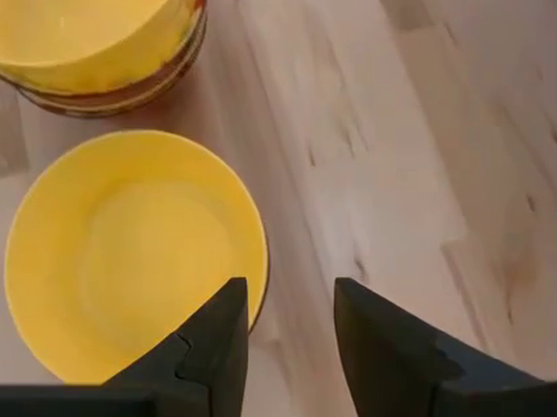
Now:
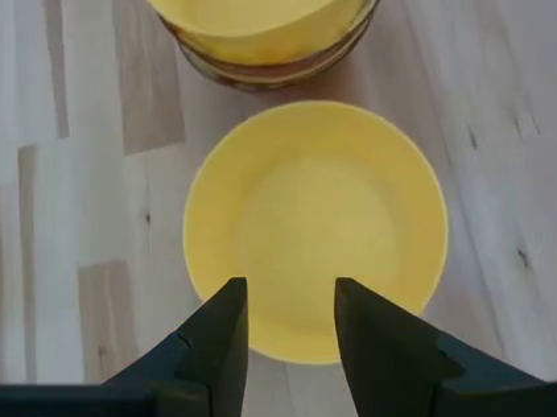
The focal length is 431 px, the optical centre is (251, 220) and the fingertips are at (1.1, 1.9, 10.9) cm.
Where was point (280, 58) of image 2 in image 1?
[101, 87]
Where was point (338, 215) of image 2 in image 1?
[180, 239]
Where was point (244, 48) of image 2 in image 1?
[57, 78]
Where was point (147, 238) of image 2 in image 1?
out of view
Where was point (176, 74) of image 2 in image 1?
[15, 100]
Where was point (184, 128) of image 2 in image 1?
[27, 157]
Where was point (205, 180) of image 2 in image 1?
[30, 210]
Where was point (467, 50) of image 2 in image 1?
[303, 72]
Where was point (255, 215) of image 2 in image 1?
[97, 243]
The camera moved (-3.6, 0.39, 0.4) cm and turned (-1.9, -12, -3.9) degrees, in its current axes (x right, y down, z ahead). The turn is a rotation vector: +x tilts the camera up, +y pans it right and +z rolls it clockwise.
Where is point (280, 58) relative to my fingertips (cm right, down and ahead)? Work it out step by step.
In image 1: (101, 87)
Lens distortion: small
With the camera's turn undone = (101, 87) rotated by (1.9, 12, 3.9) degrees = (205, 71)
Shift in x = 205 - 280 = -75 px
Pixels from centre = 205 - 251 = -46 px
Depth = (focal length · move right - pixels from centre · move ahead) / shift = (431 · (-3.6) - (-46) · 0.4) / (-75) = (-1551.6 - (-18.4)) / (-75) = -1533.2 / (-75) = 20.4 cm
Right of the camera = (x - centre x) · depth / focal length = (280 - 251) · 20.4 / 431 = 1.4 cm
Down from the camera = (y - centre y) · depth / focal length = (58 - 220) · 20.4 / 431 = -7.7 cm
From the fingertips = (right, down, depth) - fingertips = (1.4, -7.7, 20.4) - (1.1, 1.9, 10.9) = (0.3, -9.6, 9.5) cm
Between the fingers? no
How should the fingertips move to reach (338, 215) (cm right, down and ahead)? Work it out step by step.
In image 1: (180, 239)
Lens distortion: small
With the camera's turn undone = (180, 239) rotated by (1.9, 12, 3.9) degrees = (270, 223)
Shift in x = 270 - 338 = -68 px
Pixels from centre = 270 - 251 = 19 px
Depth = (focal length · move right - pixels from centre · move ahead) / shift = (431 · (-3.6) - 19 · 0.4) / (-68) = (-1551.6 - 7.6) / (-68) = -1559.2 / (-68) = 22.9 cm
Right of the camera = (x - centre x) · depth / focal length = (338 - 251) · 22.9 / 431 = 4.6 cm
Down from the camera = (y - centre y) · depth / focal length = (215 - 220) · 22.9 / 431 = -0.3 cm
From the fingertips = (right, down, depth) - fingertips = (4.6, -0.3, 22.9) - (1.1, 1.9, 10.9) = (3.5, -2.2, 12.0) cm
Between the fingers? no
